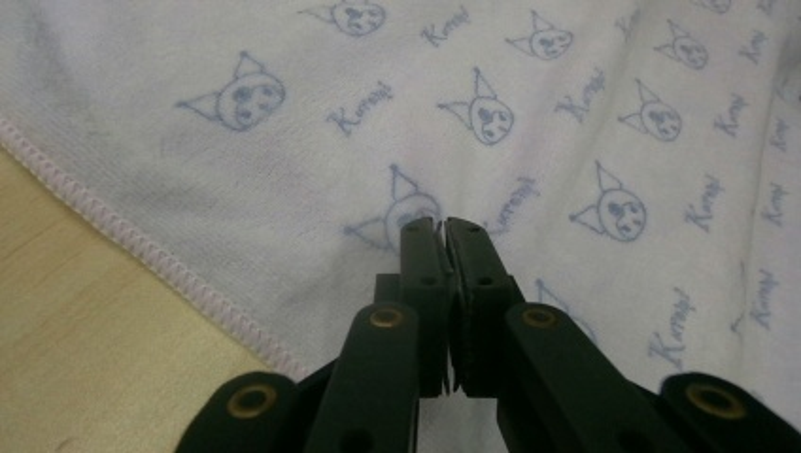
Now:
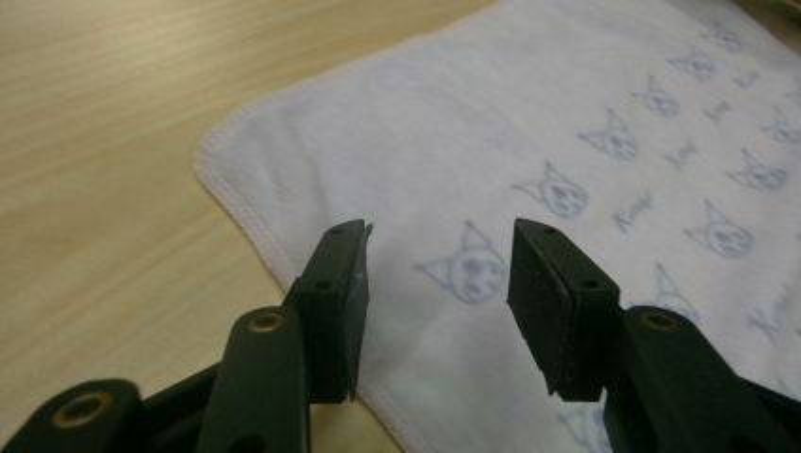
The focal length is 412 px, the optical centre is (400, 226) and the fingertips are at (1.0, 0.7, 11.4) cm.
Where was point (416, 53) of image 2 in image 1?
out of view
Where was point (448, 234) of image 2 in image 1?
[219, 68]
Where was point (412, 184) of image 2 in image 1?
[175, 22]
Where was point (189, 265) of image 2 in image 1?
out of view
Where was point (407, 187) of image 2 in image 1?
[168, 26]
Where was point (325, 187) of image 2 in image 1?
[57, 34]
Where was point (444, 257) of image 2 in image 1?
[213, 91]
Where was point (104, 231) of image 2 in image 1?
out of view
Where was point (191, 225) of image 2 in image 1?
out of view
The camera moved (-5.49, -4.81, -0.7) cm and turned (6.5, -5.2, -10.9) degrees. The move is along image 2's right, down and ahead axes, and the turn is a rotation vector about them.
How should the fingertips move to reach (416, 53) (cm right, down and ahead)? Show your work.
Match in image 1: out of view, so can't triangulate
Estimated depth ≈ 19.4 cm
Right of the camera = (x − centre x) × depth ÷ focal length = (416 − 400) × 19.4 ÷ 412 = 0.8 cm
Down from the camera = (y − centre y) × depth ÷ focal length = (53 − 226) × 19.4 ÷ 412 = -8.1 cm
Offset = (right, down, depth) − fingertips = (0.8, -8.1, 19.4) − (1.0, 0.7, 11.4) = (-0.2, -8.8, 8.0) cm
Between the fingers? no
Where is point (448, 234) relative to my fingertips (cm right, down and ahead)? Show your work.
Match in image 1: (219, 68)
Lens distortion: small
Without the rotation = (219, 68) rotated by (-6.5, 5.2, 10.9) degrees = (294, 98)
Disparity in x = 294 − 448 = -154 px
Pixels from centre = 294 − 400 = -106 px
Depth = (focal length × move right − pixels from centre × move ahead) ÷ disparity = (412 × (-5.49) − (-106) × (-0.7)) ÷ (-154) = (-2261.88 − 74.2) ÷ (-154) = -2336.08 ÷ (-154) = 15.2 cm
Right of the camera = (x − centre x) × depth ÷ focal length = (448 − 400) × 15.2 ÷ 412 = 1.8 cm
Down from the camera = (y − centre y) × depth ÷ focal length = (234 − 226) × 15.2 ÷ 412 = 0.3 cm
Offset = (right, down, depth) − fingertips = (1.8, 0.3, 15.2) − (1.0, 0.7, 11.4) = (0.8, -0.4, 3.8) cm
Between the fingers? no
